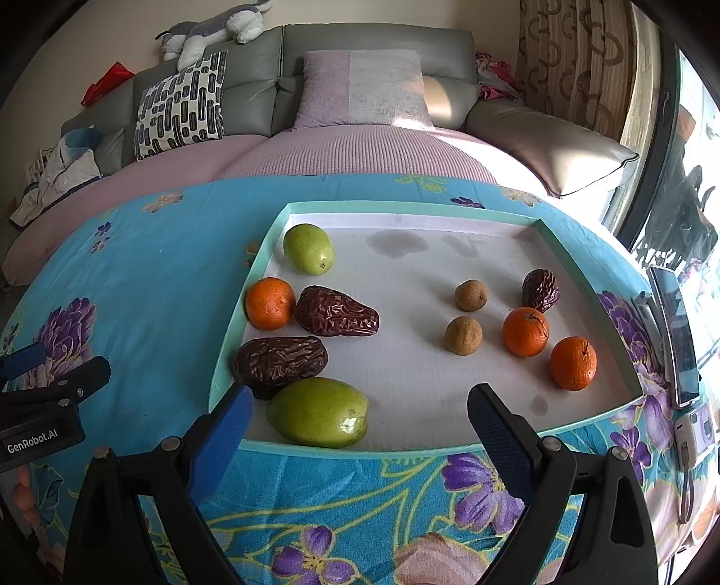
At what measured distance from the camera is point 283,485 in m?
0.124

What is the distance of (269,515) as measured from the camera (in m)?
0.110

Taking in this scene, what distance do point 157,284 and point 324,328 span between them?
19.8cm

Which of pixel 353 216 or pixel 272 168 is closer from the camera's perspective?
pixel 353 216

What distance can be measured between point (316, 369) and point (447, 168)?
465 mm

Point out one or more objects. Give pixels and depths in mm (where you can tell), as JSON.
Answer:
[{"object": "tray", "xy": [585, 287], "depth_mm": 197}, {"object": "grey sofa", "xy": [378, 44]}, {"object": "mauve cushion", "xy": [365, 88], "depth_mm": 612}, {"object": "cloth", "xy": [148, 279], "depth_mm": 235}]

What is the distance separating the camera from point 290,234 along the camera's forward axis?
0.703 ft

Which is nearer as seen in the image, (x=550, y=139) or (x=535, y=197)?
(x=535, y=197)

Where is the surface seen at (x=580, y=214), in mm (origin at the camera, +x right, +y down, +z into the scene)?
(413, -177, 367)

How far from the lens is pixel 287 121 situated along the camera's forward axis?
80.8cm

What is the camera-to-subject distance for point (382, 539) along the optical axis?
104 millimetres

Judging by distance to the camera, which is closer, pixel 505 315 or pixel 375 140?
pixel 505 315

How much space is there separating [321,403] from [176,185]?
0.613m

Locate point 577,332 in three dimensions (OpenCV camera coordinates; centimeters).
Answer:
(19.6, 2.1, 19.0)

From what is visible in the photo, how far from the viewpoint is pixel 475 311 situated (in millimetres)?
206

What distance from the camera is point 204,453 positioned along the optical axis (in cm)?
6.3

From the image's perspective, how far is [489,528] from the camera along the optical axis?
10.2cm

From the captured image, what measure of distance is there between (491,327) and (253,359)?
17.0 cm
